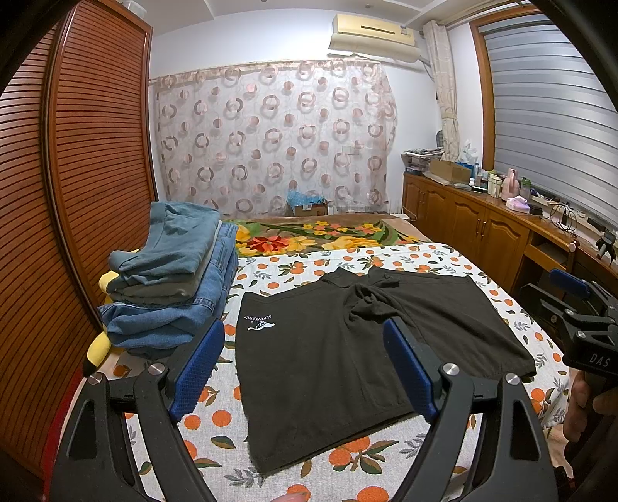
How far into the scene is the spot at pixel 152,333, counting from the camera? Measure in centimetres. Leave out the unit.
22.6
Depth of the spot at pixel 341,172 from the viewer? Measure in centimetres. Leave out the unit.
202.6
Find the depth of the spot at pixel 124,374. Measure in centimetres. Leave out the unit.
22.1
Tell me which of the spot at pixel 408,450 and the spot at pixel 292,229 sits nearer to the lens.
spot at pixel 408,450
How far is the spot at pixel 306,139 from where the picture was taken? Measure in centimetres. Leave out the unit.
189.1
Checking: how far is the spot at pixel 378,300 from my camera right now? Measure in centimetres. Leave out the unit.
33.3
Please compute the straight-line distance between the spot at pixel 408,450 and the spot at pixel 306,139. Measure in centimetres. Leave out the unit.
213.0
